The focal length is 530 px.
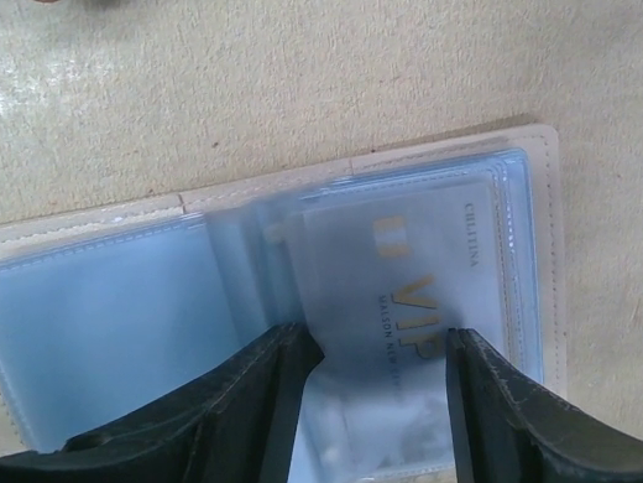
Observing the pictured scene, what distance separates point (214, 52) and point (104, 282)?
2.50 inches

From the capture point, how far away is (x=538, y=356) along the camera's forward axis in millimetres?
166

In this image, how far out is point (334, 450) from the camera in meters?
0.17

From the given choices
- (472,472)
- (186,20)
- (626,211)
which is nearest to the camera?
(472,472)

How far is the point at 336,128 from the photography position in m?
0.14

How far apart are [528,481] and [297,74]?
0.351ft

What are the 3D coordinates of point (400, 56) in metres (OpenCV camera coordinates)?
(0.020, -0.048, 0.136)

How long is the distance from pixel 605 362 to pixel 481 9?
12.4 centimetres

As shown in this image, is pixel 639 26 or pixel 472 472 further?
pixel 639 26

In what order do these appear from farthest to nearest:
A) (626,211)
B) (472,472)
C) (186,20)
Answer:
(626,211), (186,20), (472,472)

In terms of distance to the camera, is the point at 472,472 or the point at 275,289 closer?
the point at 472,472

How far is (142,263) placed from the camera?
143 millimetres

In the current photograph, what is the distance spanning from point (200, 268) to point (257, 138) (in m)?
0.04

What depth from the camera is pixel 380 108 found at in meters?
0.14

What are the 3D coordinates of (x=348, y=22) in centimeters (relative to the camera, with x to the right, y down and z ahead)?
(0.7, -5.4, 13.2)

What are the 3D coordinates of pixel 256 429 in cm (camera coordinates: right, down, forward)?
(-1.2, 3.5, 10.2)

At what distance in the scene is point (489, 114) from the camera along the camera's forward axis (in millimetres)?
143

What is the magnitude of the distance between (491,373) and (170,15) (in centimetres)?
10.6

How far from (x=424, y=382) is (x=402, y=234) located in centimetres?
4.9

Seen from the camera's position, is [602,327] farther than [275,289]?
Yes

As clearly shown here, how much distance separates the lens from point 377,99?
0.14 m

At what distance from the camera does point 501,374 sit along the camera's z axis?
0.10 metres

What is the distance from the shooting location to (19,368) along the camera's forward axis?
0.15 meters
